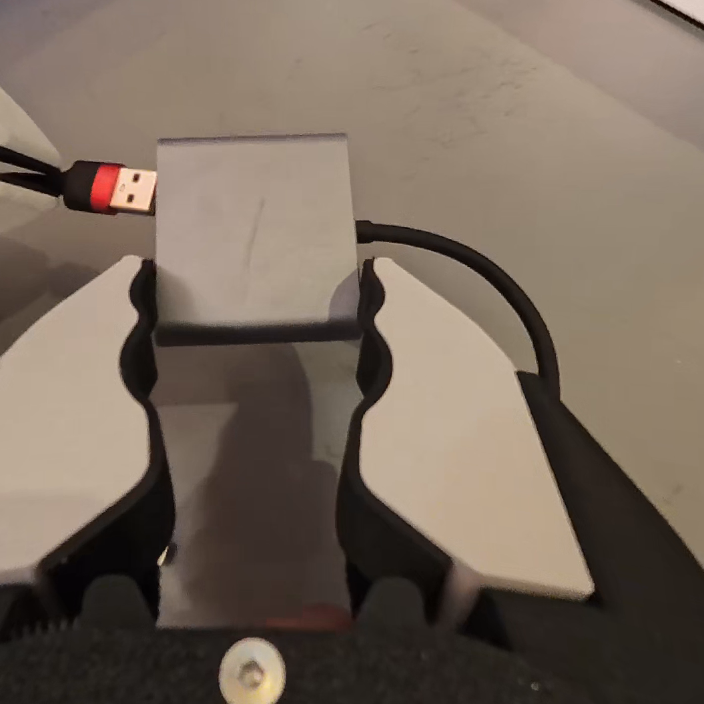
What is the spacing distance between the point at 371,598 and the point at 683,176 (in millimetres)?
238

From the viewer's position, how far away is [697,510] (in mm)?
192

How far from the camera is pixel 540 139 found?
236mm

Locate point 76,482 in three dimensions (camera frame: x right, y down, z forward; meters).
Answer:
(-0.037, 0.017, 0.068)

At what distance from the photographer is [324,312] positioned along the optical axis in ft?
0.438

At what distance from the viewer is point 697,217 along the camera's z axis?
231 millimetres

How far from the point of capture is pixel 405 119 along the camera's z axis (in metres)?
0.231

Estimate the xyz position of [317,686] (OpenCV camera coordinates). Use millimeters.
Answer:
(-4, 30, 52)

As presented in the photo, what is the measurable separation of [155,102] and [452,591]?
227 mm

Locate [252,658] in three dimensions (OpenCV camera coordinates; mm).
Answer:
(-10, 29, 53)

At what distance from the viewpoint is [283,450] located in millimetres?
179

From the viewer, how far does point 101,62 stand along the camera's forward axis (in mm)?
222

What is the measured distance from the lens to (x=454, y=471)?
0.259 feet

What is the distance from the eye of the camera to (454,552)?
69 millimetres
